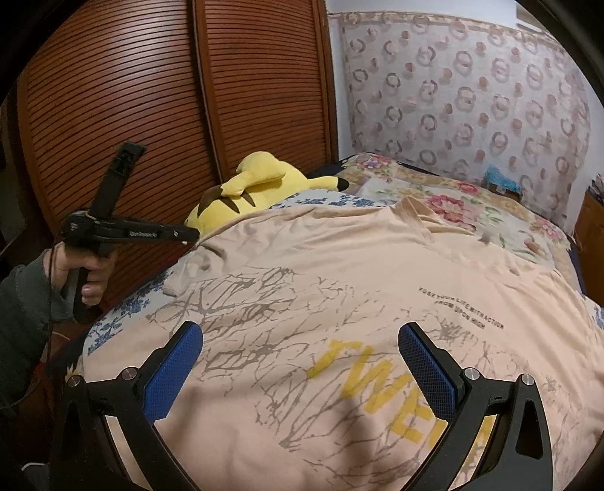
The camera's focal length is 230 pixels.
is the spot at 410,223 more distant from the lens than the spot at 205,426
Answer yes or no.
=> yes
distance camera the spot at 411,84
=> It's roughly 131.4 cm from the lens.
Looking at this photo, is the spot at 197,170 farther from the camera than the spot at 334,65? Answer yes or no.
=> no
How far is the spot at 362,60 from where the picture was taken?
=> Somewhere near 141.4 cm.
